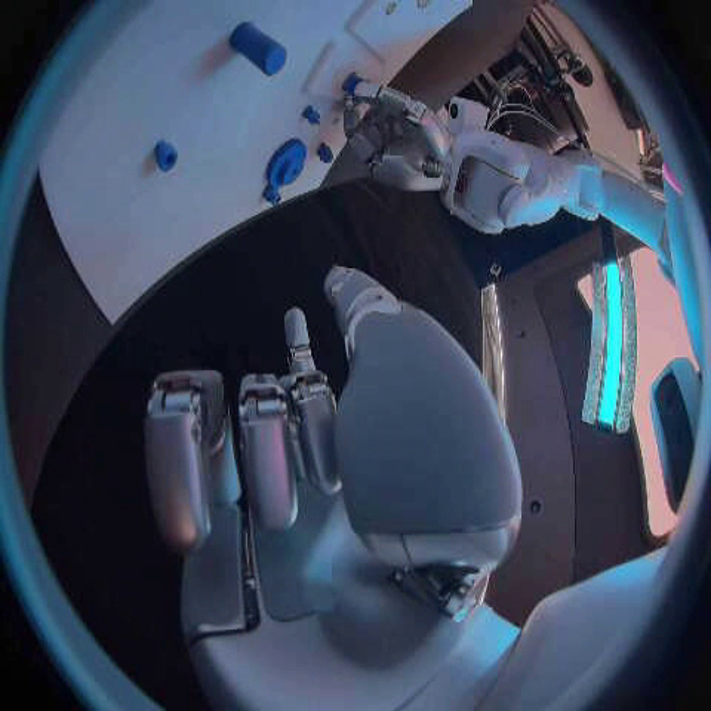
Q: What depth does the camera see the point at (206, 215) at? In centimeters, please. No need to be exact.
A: About 16 cm.
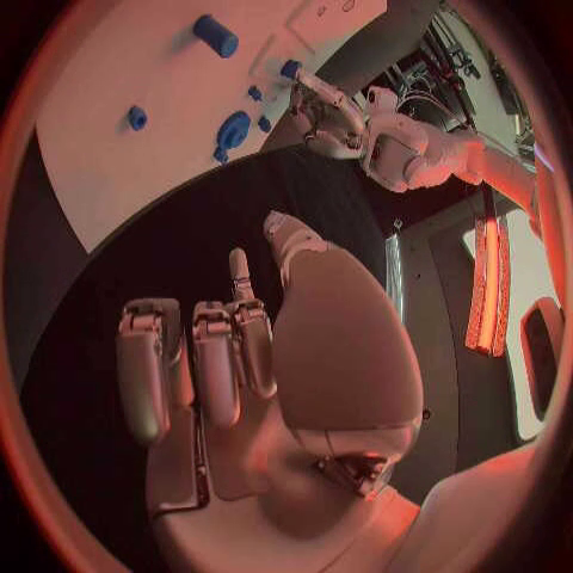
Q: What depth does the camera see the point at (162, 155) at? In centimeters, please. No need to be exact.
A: About 14 cm.
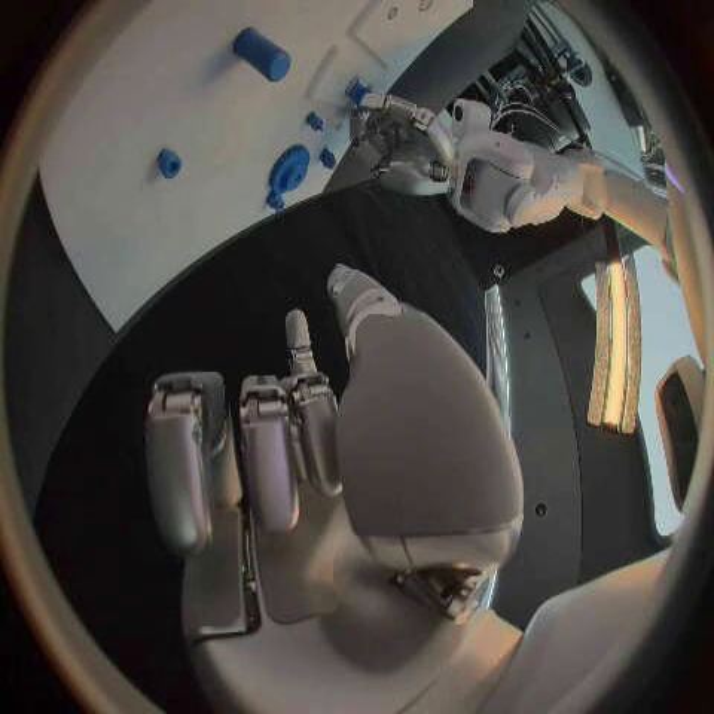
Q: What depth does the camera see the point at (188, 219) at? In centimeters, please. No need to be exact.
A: About 13 cm.
